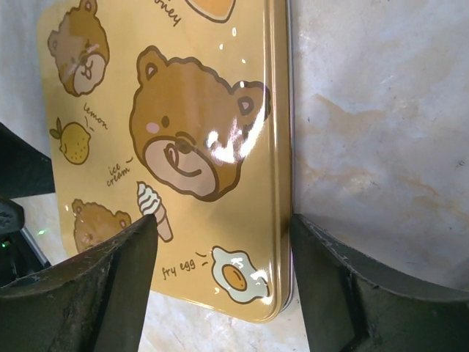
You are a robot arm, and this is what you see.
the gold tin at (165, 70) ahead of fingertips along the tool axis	6.5 cm
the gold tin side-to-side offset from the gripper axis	left by 3.0 cm
